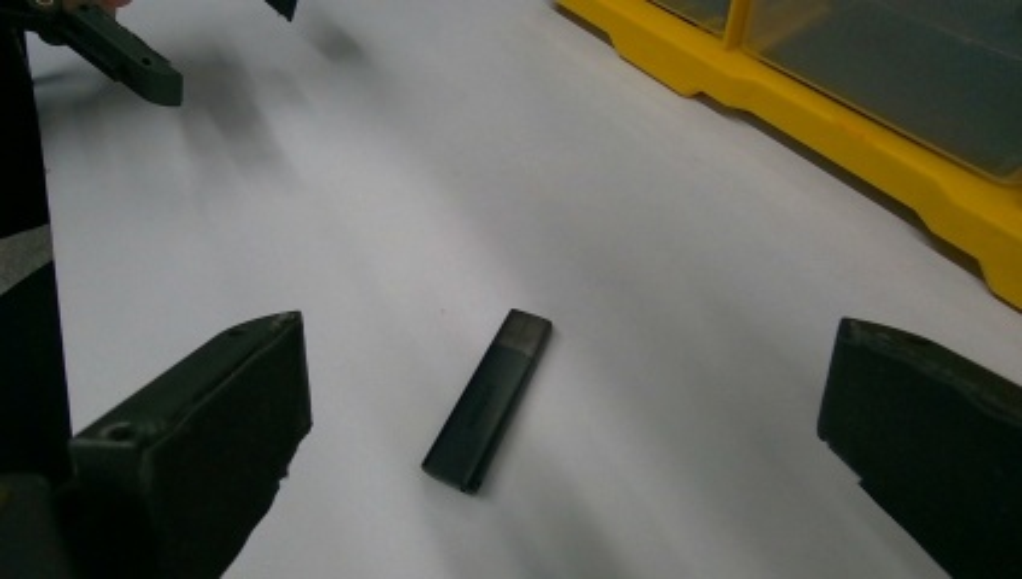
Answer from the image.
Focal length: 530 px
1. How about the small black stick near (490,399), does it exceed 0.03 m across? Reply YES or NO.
NO.
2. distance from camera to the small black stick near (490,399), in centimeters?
16.4 cm.
